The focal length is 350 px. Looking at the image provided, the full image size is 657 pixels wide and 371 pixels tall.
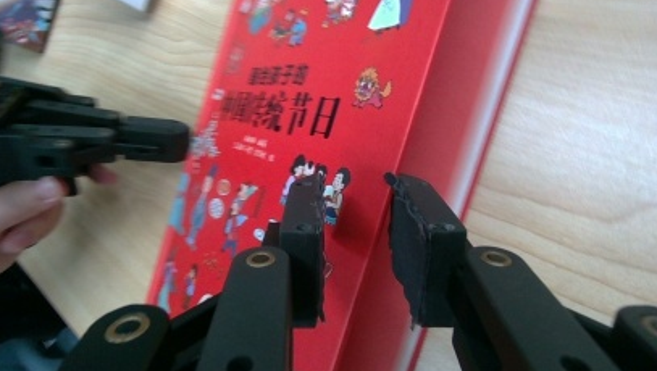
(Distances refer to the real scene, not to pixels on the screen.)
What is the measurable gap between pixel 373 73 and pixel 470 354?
111 millimetres

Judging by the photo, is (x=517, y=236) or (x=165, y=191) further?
(x=165, y=191)

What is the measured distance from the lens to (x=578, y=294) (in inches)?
5.55

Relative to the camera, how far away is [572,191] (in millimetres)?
145

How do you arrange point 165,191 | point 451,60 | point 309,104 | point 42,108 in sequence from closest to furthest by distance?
point 451,60
point 309,104
point 42,108
point 165,191

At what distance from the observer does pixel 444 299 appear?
7.8cm

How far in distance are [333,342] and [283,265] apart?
0.068 m

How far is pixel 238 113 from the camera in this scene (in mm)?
212

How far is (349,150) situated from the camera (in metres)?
0.146

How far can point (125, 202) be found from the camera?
0.278 m

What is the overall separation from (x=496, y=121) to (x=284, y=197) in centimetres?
10.3

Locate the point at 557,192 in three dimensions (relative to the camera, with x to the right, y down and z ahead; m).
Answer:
(0.097, 0.003, 0.148)

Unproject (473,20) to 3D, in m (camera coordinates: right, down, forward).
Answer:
(0.059, -0.067, 0.141)

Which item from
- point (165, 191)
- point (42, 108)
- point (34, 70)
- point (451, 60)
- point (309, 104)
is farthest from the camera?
point (34, 70)

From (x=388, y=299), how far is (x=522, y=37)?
0.127 m

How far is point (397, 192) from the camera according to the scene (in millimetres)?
96

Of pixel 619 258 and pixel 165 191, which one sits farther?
pixel 165 191

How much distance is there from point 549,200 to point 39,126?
0.261 metres

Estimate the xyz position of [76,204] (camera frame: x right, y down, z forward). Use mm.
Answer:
(-223, 17, 308)

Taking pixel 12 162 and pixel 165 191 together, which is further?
pixel 165 191

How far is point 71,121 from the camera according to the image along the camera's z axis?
21.6 cm

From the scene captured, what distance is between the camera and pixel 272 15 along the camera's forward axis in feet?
0.682

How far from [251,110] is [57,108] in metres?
0.122
